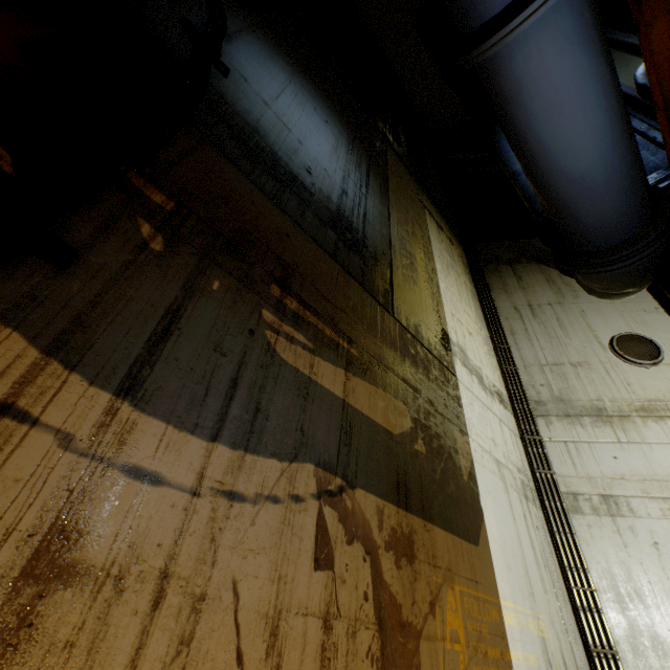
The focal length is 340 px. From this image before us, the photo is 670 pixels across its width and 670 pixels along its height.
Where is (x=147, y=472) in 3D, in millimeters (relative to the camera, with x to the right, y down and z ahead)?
(-758, 555, 1352)

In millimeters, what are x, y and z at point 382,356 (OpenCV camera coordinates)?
(461, 208, 3244)

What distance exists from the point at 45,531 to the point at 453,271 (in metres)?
7.42

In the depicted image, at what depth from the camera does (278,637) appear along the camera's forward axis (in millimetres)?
1456

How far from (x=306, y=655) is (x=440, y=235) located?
7893 millimetres

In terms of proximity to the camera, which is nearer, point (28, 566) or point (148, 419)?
point (28, 566)

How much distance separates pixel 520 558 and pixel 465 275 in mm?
5978

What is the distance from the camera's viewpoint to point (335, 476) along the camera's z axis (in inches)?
83.0

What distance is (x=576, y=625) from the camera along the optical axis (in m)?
3.95

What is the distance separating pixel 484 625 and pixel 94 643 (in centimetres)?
278

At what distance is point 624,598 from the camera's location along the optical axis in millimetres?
4082

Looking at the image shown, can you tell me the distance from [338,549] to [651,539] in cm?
511

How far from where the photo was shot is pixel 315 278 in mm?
2939

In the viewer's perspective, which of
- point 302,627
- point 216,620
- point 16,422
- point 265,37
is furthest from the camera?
point 265,37

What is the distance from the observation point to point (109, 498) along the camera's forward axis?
48.3 inches

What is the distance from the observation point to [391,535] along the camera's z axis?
7.39 feet

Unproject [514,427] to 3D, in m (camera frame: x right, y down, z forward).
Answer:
(3.00, 1.55, 5.59)

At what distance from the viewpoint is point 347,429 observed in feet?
7.82

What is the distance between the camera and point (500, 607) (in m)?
2.89

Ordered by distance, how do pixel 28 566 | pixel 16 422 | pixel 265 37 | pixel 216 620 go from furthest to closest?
1. pixel 265 37
2. pixel 216 620
3. pixel 16 422
4. pixel 28 566

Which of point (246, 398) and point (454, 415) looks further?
point (454, 415)

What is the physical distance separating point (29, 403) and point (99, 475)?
0.35 m

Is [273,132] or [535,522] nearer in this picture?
[273,132]
